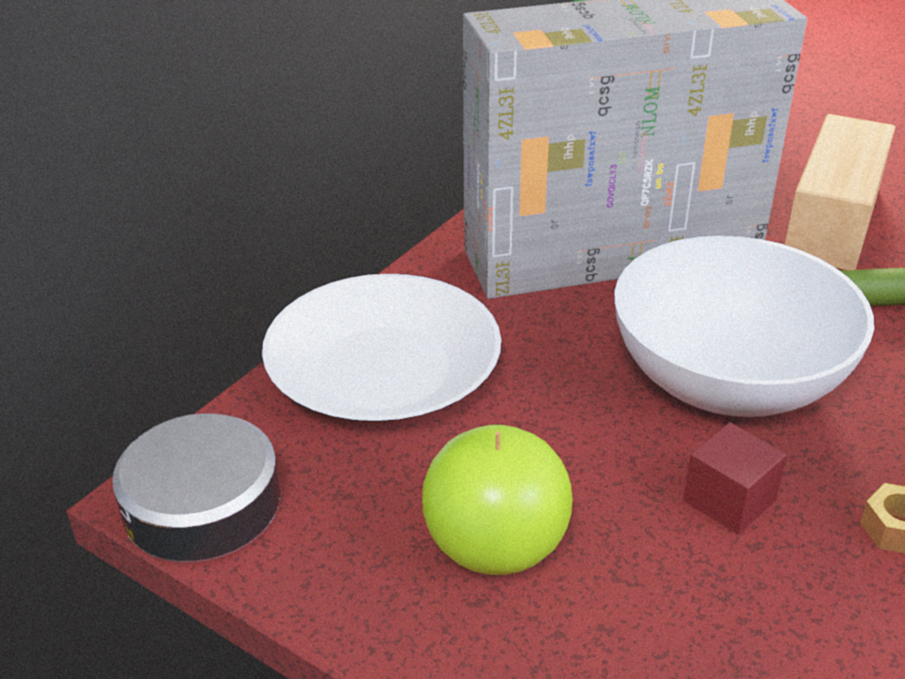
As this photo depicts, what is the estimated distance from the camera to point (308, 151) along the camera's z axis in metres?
1.130

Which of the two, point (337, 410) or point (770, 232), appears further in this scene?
point (770, 232)

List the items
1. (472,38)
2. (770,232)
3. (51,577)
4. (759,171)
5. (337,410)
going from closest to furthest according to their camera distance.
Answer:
(337,410) → (472,38) → (759,171) → (770,232) → (51,577)

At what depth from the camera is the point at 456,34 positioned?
128.4cm

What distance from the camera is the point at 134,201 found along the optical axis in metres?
0.954

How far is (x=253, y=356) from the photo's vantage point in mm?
1172

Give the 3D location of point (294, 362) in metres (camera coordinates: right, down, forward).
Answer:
(-0.098, 0.014, 0.683)

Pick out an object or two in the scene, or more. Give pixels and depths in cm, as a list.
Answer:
- bowl [741, 324]: 71.6 cm
- plate [381, 347]: 70.8 cm

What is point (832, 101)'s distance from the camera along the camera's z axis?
0.996 m

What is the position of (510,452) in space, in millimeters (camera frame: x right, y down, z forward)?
(28, 55, 534)

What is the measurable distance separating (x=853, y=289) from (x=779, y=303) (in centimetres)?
5.5

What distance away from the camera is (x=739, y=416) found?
657mm

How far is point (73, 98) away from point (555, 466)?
1.766 ft

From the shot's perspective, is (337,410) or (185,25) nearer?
(337,410)

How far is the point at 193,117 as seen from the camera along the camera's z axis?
978 millimetres

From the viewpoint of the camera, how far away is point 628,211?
2.429ft

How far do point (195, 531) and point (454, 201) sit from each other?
91.3 cm

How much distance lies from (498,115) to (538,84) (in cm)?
3.0
